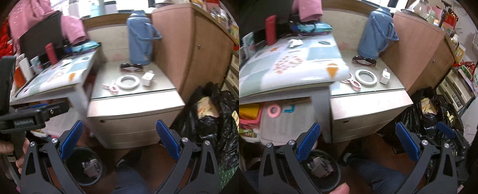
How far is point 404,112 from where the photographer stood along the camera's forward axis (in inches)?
21.64

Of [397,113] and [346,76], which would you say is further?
[397,113]

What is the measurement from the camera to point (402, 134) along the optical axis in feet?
0.297

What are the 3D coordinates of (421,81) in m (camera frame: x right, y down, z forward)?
(0.378, -0.091, 0.444)

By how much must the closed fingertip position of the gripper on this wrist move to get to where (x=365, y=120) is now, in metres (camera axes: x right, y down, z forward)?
(0.033, 0.067, 0.259)

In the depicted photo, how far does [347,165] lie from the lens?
0.624 m

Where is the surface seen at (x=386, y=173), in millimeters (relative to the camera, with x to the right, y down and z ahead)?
(124, 332, 284)

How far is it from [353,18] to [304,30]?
329 millimetres

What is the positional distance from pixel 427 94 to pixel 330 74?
0.591 metres

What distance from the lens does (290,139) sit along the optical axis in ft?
0.760

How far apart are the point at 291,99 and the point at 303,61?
0.219 metres

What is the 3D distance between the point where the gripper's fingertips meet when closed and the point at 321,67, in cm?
12.7

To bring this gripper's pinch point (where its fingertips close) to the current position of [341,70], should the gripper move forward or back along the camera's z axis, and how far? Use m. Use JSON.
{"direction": "forward", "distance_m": 0.048}

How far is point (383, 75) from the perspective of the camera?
416 mm

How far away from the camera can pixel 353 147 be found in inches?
26.83

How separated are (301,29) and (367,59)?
394mm

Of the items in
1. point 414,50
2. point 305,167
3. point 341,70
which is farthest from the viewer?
point 305,167

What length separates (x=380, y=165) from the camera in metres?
0.377

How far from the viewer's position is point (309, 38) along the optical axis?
0.992 feet

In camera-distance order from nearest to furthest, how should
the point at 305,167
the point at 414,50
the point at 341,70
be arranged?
the point at 341,70 < the point at 414,50 < the point at 305,167

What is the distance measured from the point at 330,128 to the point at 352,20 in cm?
65.8

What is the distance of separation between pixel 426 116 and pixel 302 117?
58.9cm

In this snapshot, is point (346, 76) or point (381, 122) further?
point (381, 122)

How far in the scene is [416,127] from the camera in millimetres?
449

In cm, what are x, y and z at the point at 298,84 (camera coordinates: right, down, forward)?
(-11.2, -2.5, 14.8)

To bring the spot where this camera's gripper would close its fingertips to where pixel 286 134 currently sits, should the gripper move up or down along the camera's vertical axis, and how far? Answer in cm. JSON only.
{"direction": "down", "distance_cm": 9.7}

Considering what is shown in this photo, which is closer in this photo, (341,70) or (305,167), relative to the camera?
(341,70)
